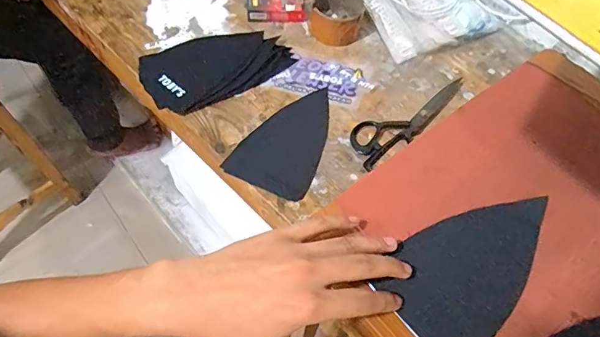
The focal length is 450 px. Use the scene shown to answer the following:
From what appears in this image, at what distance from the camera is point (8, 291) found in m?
0.351

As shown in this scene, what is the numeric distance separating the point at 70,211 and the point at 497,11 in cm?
122.5

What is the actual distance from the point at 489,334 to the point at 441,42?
1.620ft

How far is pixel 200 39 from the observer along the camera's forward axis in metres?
0.711

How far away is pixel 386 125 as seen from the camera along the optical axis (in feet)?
2.047

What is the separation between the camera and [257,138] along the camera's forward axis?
612mm

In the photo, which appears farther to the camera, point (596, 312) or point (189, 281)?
point (596, 312)

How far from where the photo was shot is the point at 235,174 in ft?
1.895

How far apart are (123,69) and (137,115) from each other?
673mm

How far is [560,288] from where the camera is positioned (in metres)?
0.368

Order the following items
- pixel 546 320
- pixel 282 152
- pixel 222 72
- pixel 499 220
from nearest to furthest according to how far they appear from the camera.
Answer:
pixel 546 320, pixel 499 220, pixel 282 152, pixel 222 72

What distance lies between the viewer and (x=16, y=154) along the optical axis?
54.69 inches

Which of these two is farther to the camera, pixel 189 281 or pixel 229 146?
pixel 229 146

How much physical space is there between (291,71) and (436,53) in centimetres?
23.1

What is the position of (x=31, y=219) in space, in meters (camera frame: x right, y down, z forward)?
(-0.792, 0.149, 1.339)

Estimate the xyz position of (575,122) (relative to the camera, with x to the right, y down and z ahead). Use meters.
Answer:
(0.286, -0.048, 0.464)

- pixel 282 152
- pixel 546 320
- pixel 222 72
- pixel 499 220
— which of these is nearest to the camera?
pixel 546 320

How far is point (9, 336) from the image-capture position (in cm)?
33.2

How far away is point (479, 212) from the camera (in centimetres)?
40.0

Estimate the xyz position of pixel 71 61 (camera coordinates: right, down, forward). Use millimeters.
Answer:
(-576, -270, 1150)

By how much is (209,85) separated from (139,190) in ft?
2.633

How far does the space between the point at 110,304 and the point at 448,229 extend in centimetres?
27.7

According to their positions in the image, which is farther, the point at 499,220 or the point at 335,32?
the point at 335,32
